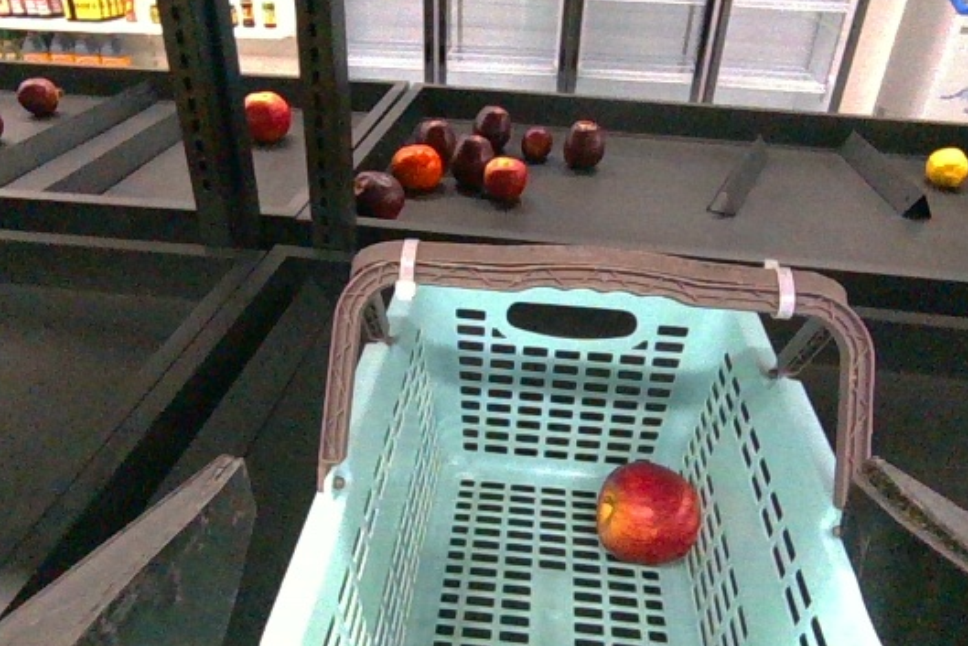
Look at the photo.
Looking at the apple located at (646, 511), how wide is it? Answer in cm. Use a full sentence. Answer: The real-world width of the apple located at (646, 511) is close to 8.0 cm.
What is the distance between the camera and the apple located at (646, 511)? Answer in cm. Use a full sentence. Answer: Looking through the camera, the apple located at (646, 511) is about 54.9 cm away.
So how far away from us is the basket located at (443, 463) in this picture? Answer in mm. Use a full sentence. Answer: Relative to the camera, the basket located at (443, 463) sits at a depth of 658 mm.
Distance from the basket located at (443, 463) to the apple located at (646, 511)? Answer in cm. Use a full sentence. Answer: The direct distance between the apple located at (646, 511) and the basket located at (443, 463) works out to 19.2 cm.
